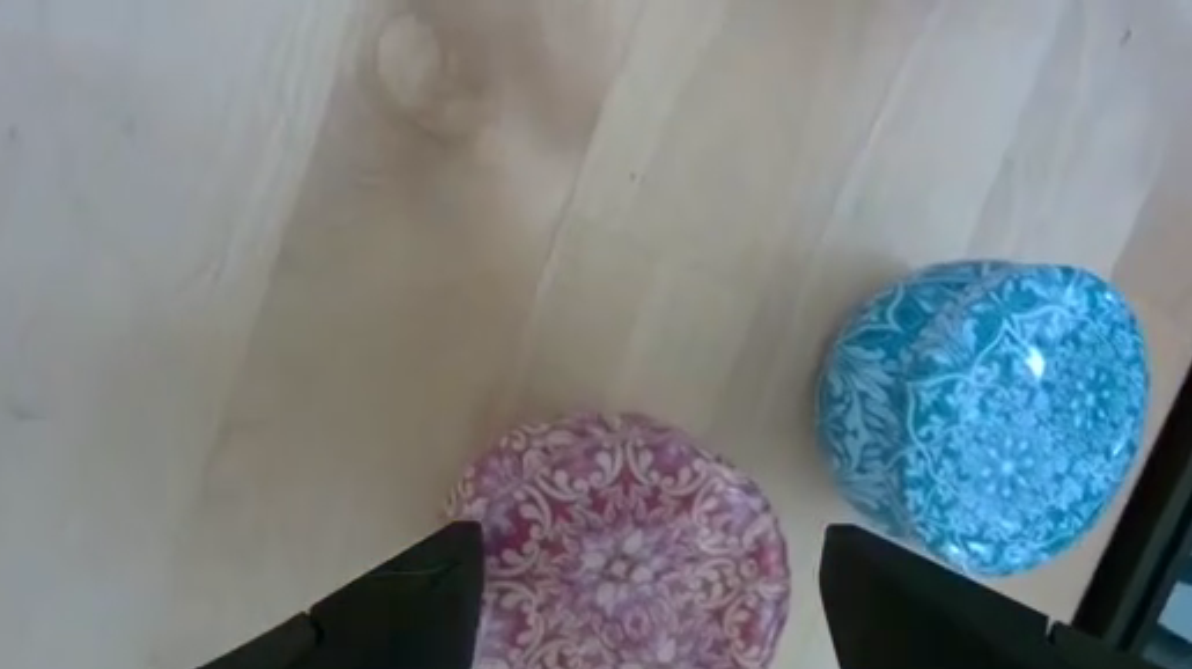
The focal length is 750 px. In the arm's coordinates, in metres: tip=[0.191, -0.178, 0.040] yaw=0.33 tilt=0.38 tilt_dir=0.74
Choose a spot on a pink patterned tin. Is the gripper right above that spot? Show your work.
Pink patterned tin: pixel (621, 589)
Where the gripper would land: (634, 542)
Offset right in the picture: about -0.002 m
Offset up in the picture: about -0.008 m
Picture right, in the arm's axes = (cos(yaw), sin(yaw)) = (cos(0.33), sin(0.33)) = (0.946, 0.324)
Picture up, in the arm's axes = (-sin(yaw), cos(yaw)) = (-0.324, 0.946)
Move = offset right * picture right + offset up * picture up = -0.002 * (0.946, 0.324) + (-0.008) * (-0.324, 0.946) = (0.001, -0.008) m
Target = tip + move = (0.191, -0.178) + (0.001, -0.008) = (0.192, -0.186) m
Distance to move = sqrt(0.001^2 + (-0.008)^2) = 0.008 m
Lined up (within 0.02 m)? 0.008 < 0.02, so yes
